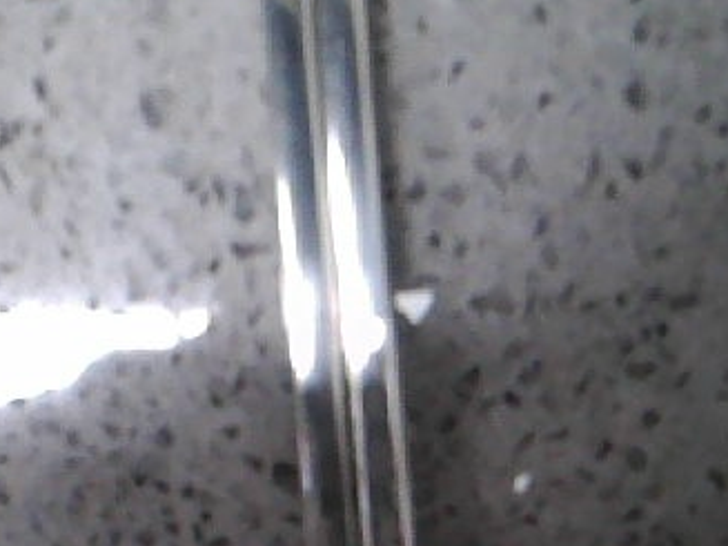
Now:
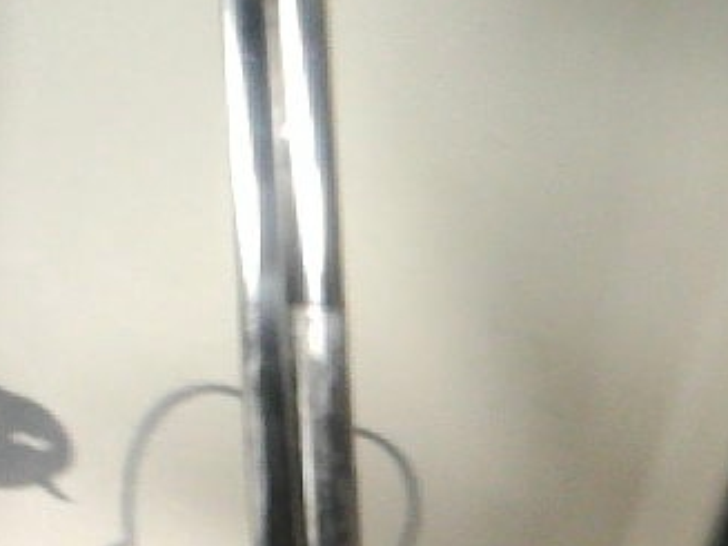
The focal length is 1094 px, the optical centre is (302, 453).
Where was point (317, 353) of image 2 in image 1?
moved
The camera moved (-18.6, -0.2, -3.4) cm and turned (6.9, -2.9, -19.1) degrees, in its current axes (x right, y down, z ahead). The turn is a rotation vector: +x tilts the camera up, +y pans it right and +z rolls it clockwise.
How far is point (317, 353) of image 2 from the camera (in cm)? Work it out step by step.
Match in image 1: it moved, so can't triangulate
Depth by eye ≈ 10.5 cm
